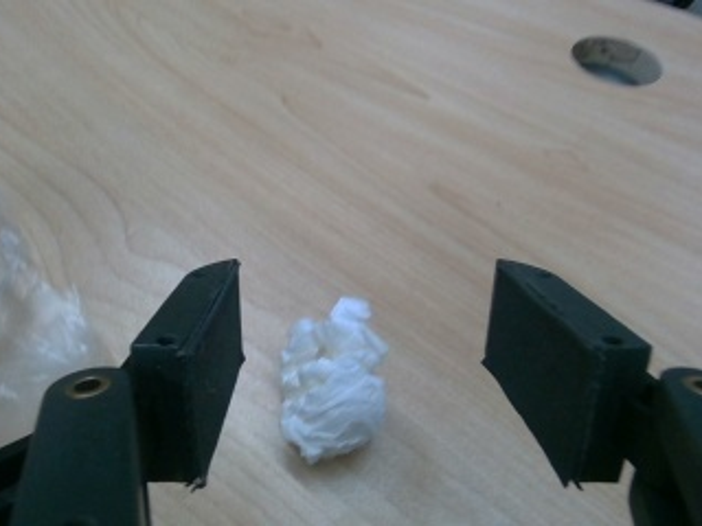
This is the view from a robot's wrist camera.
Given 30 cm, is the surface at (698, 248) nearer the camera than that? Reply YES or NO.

YES

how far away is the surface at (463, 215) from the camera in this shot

20.3 cm

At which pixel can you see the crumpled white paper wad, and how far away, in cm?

(334, 380), 12.9 cm

